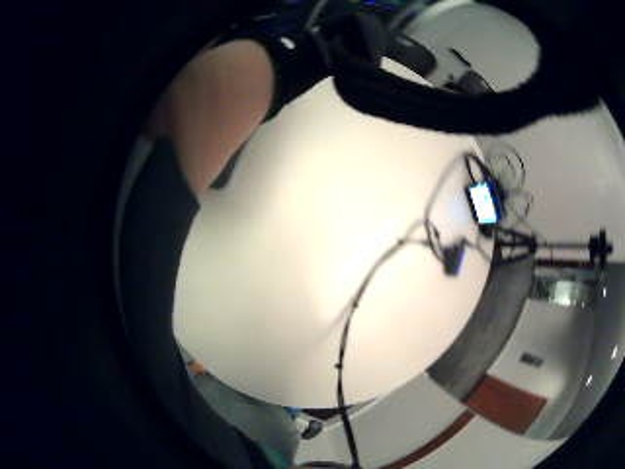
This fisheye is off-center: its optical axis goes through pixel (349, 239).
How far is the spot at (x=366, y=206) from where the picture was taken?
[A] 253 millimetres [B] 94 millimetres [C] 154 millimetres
A
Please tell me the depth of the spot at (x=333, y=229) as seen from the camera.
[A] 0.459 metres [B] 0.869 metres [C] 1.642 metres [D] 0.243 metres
D
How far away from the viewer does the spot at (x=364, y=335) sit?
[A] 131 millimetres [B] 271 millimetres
B
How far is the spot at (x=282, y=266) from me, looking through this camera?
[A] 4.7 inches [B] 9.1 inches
B
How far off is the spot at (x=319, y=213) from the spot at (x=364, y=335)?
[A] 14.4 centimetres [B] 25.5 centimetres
B
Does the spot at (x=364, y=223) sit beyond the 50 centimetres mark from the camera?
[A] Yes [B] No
B
